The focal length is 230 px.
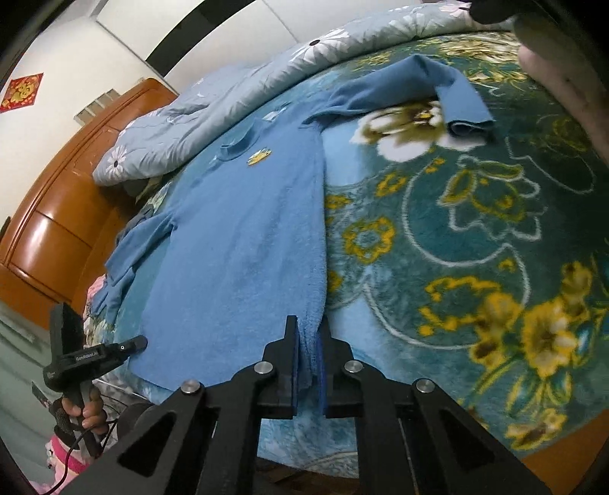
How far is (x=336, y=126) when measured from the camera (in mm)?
256

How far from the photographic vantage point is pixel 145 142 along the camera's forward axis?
0.707 metres

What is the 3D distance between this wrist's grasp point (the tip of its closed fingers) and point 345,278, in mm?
43

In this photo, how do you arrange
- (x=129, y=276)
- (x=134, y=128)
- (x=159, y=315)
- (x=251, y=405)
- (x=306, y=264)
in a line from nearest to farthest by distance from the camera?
(x=251, y=405), (x=306, y=264), (x=159, y=315), (x=129, y=276), (x=134, y=128)

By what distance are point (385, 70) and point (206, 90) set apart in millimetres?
1144

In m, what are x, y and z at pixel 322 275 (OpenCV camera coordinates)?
(0.013, 0.009, 0.153)

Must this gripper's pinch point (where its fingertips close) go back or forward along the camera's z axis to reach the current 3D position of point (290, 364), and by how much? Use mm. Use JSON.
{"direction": "back", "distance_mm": 43}

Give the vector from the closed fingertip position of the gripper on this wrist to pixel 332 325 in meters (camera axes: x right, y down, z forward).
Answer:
(0.017, 0.004, 0.014)

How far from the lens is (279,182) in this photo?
9.78 inches

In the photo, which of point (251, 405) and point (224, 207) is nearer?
point (251, 405)

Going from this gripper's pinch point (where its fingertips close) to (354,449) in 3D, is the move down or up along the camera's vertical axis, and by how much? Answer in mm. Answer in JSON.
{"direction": "down", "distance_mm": 71}

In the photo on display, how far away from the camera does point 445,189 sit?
133mm

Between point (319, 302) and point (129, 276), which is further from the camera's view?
point (129, 276)

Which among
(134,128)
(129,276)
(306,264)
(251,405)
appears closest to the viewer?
(251,405)

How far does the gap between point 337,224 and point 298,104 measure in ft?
0.944

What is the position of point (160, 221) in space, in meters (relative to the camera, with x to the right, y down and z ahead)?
(-0.302, -0.085, 0.420)

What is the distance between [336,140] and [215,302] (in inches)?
8.47

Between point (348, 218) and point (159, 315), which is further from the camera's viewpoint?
point (159, 315)

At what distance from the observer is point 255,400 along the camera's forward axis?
0.217 ft

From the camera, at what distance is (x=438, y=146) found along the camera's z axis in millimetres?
152

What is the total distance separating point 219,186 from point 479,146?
36.5 cm

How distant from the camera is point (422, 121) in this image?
0.177 metres

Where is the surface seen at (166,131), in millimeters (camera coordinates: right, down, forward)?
(-577, -547, 746)

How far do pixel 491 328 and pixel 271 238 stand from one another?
18.2 centimetres

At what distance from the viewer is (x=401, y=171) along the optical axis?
164mm

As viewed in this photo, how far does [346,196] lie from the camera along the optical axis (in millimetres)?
185

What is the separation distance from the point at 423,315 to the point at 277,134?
337 millimetres
